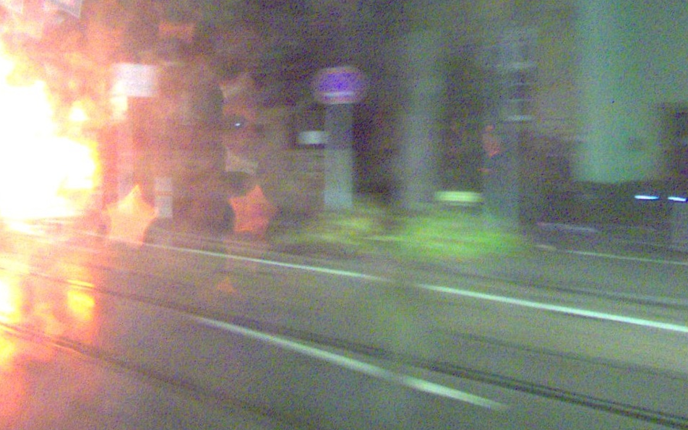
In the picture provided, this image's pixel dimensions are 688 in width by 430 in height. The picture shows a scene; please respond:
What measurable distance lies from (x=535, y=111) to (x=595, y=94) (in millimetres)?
1938

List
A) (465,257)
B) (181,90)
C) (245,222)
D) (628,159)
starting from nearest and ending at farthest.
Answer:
(465,257)
(245,222)
(628,159)
(181,90)

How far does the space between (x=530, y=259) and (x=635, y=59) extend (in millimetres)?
15468

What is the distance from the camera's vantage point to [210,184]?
763 inches

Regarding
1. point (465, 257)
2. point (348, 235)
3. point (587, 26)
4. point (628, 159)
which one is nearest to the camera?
point (465, 257)

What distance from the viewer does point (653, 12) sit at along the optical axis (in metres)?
23.6

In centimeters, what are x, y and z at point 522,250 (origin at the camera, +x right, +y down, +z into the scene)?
(256, 48, 1083)

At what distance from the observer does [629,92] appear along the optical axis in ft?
75.3

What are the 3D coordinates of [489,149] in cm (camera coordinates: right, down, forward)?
(281, -127, 1434)

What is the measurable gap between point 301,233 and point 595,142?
1062 centimetres

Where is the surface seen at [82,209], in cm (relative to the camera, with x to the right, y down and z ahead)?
(-463, -7, 1243)

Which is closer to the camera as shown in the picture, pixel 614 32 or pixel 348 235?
pixel 348 235

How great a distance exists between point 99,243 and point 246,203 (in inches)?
250

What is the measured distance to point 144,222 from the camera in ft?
51.6

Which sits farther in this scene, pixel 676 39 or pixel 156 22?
pixel 156 22

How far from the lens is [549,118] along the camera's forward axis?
65.1 ft

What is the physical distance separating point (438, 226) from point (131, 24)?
79.2 ft

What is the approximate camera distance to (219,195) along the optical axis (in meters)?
19.2

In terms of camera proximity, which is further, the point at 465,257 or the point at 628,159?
the point at 628,159

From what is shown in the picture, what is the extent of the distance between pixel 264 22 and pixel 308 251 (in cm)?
588

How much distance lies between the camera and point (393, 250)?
10.7 m

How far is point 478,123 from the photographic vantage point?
556 inches

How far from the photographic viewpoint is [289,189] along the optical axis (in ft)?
57.9
